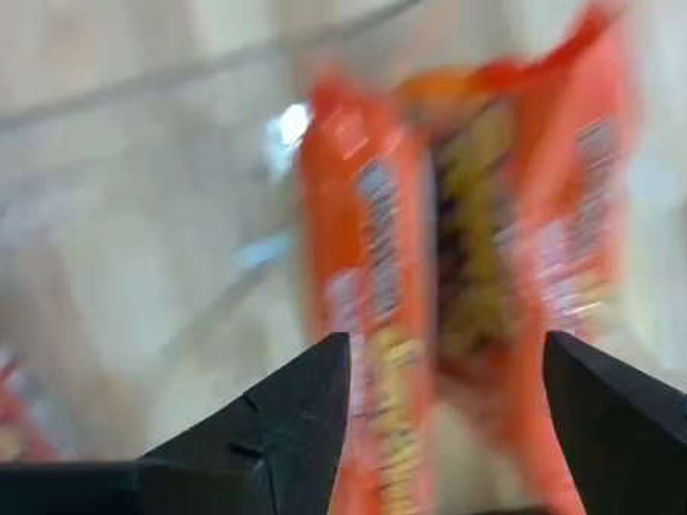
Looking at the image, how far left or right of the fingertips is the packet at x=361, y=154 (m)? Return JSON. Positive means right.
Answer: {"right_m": -0.021}
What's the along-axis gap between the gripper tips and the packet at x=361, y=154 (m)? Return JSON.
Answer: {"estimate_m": 0.015}
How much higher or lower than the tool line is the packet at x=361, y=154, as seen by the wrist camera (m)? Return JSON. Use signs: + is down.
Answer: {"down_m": -0.042}
